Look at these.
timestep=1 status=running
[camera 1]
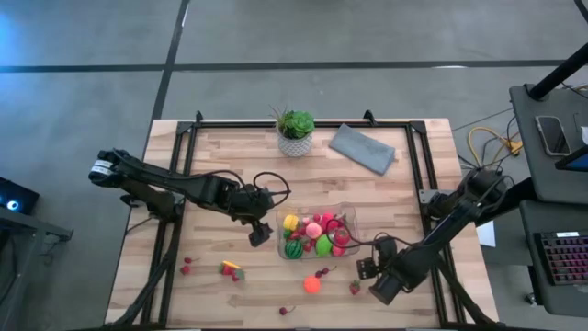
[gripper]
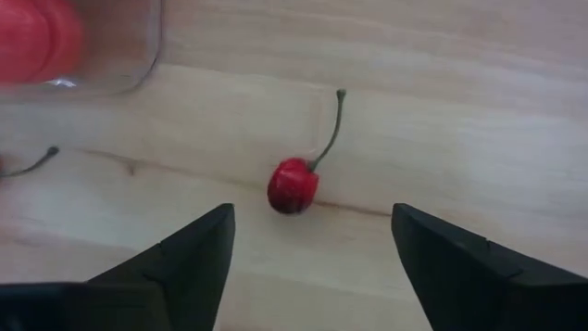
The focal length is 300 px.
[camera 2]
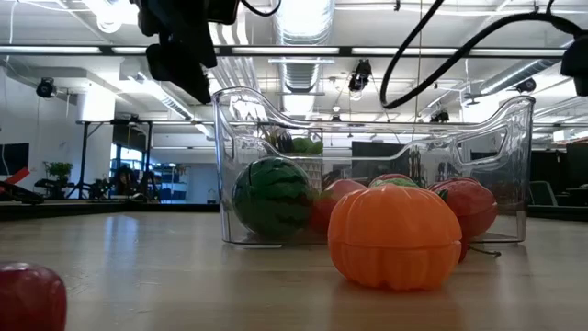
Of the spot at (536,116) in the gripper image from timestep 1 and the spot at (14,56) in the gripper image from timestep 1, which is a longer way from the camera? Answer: It would be the spot at (536,116) in the gripper image from timestep 1.
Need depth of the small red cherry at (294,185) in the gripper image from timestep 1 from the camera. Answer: About 11.8cm.
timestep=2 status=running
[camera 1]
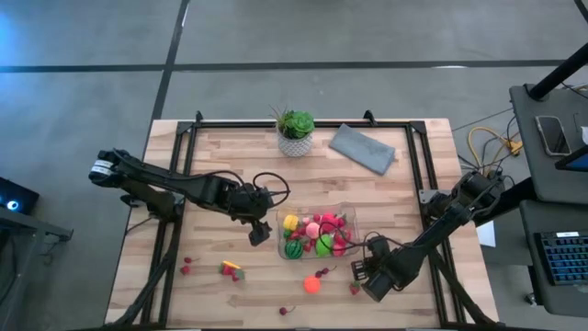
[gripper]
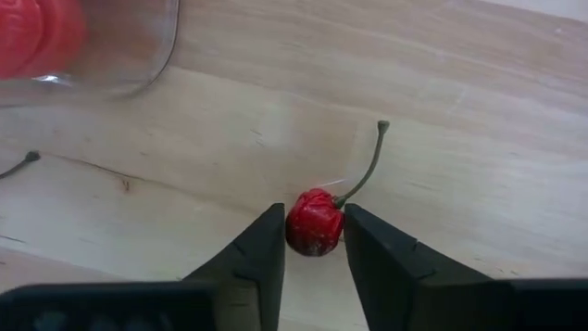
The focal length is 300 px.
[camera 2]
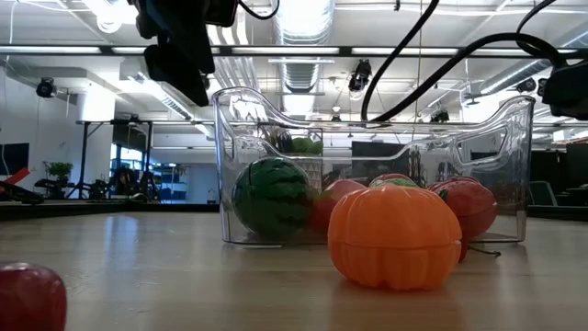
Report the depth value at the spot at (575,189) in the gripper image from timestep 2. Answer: It's 10.9cm away.
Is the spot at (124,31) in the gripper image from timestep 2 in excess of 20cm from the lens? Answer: Nope.
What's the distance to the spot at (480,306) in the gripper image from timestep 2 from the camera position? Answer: 4.3cm, roughly.
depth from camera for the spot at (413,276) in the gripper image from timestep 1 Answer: I'd say 9.4cm.
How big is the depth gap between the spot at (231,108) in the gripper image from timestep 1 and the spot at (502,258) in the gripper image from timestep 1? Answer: Something like 6.4cm.
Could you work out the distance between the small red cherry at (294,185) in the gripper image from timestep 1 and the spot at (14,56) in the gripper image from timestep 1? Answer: They're about 10.4cm apart.
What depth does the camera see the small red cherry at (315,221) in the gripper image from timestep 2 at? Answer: Looks like 10.2cm.
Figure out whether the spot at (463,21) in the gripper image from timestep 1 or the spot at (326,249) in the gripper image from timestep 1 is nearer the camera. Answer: Should be the spot at (463,21) in the gripper image from timestep 1.
